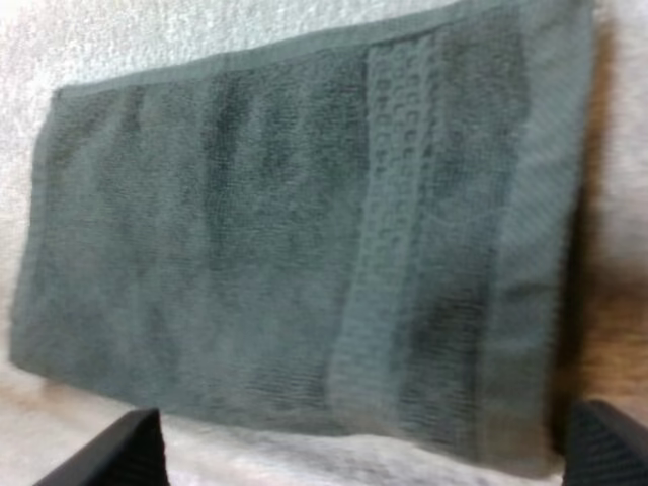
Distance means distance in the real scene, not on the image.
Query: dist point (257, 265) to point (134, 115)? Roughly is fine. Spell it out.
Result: one hundred twenty-one millimetres
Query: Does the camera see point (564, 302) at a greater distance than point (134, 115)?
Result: nope
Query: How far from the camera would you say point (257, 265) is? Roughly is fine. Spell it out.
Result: three hundred four millimetres
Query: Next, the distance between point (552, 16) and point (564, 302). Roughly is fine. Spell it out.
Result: one hundred one millimetres
